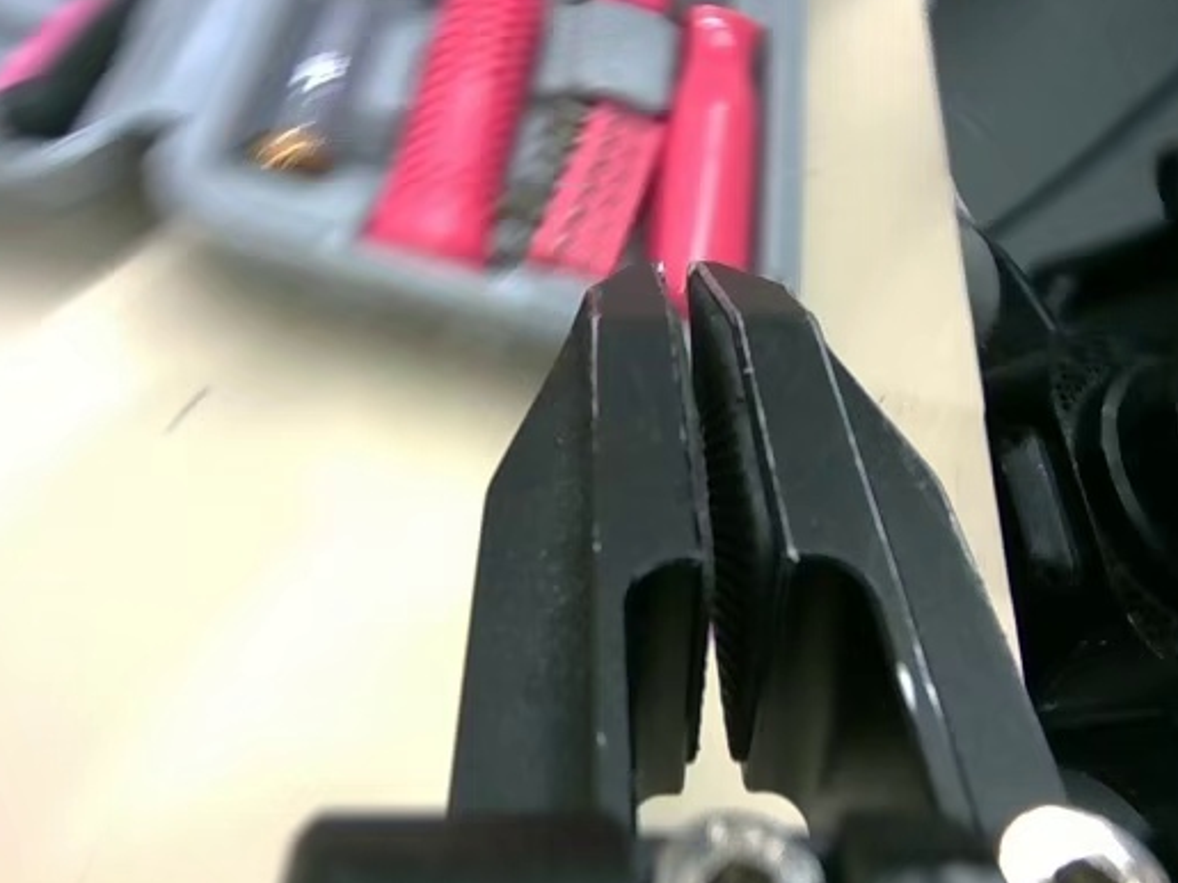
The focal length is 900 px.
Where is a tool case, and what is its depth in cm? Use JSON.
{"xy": [369, 218], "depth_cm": 16.7}
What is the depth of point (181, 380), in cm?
16.3
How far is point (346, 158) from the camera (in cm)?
17.5
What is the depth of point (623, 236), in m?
0.181
